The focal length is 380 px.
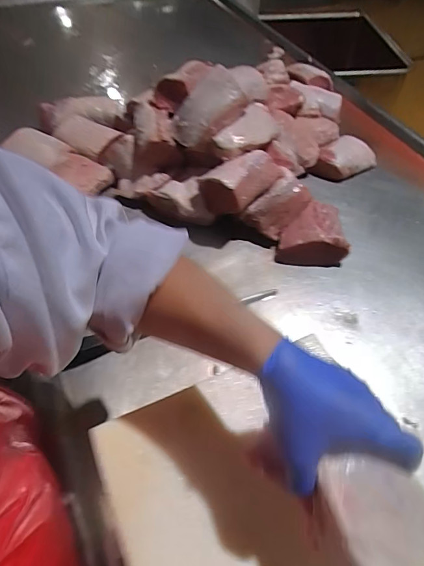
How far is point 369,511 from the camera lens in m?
0.296

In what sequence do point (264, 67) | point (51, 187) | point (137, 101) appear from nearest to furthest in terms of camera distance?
point (51, 187) < point (137, 101) < point (264, 67)

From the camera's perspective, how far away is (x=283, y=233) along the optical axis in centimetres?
84.8

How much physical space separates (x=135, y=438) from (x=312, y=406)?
0.203 meters

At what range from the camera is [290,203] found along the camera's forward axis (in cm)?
84.2

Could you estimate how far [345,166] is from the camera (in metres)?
1.037

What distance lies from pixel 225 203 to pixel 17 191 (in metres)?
0.569

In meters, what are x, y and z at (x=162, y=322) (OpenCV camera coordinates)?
(-0.047, 0.037, 0.364)

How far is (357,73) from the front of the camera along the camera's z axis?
2.210 meters

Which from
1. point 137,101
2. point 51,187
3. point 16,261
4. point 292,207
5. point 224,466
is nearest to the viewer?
point 16,261

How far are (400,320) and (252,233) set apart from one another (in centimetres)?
35.3

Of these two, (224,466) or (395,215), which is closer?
(224,466)

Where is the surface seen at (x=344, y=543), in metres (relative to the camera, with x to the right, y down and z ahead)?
(0.102, 0.200, 0.294)

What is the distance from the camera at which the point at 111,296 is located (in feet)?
1.146

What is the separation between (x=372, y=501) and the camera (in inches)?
11.76

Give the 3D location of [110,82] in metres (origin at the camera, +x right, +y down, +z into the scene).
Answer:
(-0.343, -0.681, 1.300)

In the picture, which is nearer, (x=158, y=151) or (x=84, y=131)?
(x=158, y=151)

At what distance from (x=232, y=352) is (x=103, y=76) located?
1.267 m

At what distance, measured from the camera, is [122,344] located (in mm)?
374

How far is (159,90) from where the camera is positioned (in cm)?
86.2

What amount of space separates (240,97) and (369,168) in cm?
47.2

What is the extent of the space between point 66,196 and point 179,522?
1.080ft

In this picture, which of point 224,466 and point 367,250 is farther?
point 367,250
